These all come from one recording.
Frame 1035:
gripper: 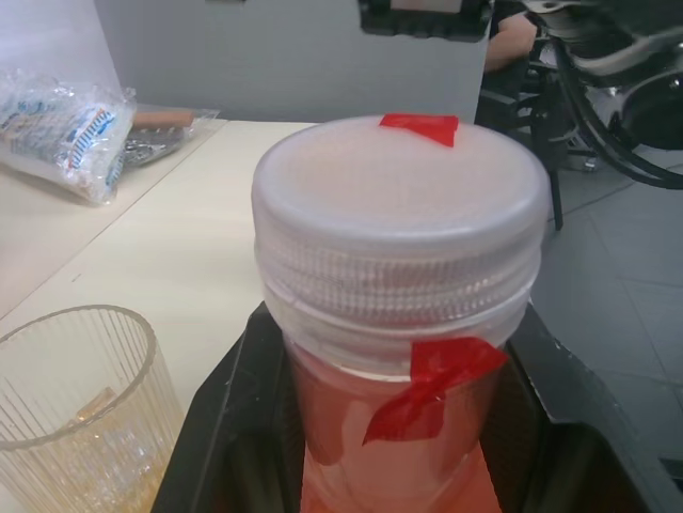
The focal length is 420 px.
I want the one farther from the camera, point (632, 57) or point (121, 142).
point (121, 142)
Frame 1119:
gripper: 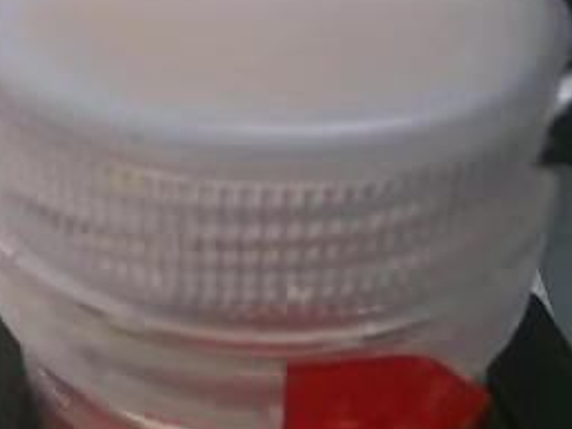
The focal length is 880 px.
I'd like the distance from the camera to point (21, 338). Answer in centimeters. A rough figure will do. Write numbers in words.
six centimetres
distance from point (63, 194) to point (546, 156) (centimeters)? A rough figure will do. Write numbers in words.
three centimetres
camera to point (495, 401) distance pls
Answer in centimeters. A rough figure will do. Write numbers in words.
seven centimetres
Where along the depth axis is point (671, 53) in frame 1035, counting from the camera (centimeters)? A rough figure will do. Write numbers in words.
twenty-two centimetres
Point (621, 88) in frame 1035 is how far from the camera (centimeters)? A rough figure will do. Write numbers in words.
twenty-four centimetres
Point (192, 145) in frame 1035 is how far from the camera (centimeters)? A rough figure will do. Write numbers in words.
fifty-seven centimetres
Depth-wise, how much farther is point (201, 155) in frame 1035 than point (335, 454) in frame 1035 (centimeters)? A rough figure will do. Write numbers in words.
forty-eight centimetres
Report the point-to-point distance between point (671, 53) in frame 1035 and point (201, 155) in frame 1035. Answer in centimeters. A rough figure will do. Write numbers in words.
forty-eight centimetres
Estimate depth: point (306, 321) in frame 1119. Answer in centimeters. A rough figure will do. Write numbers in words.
five centimetres
